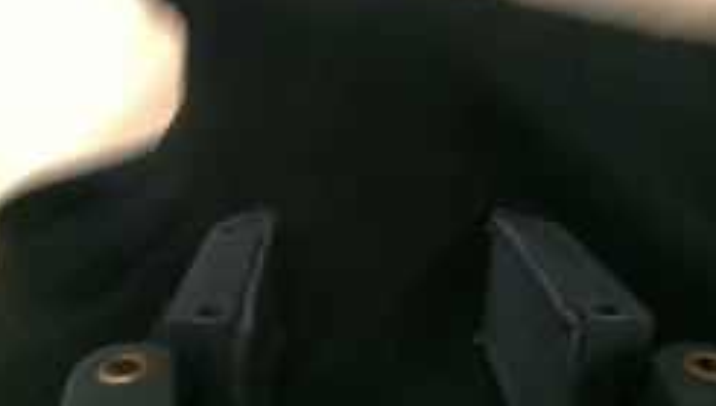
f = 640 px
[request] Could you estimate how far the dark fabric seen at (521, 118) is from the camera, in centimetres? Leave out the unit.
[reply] 19
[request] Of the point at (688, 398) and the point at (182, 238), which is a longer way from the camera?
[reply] point at (182, 238)
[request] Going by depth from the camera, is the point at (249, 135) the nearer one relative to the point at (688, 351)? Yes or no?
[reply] no
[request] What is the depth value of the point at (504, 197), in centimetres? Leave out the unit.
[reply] 18
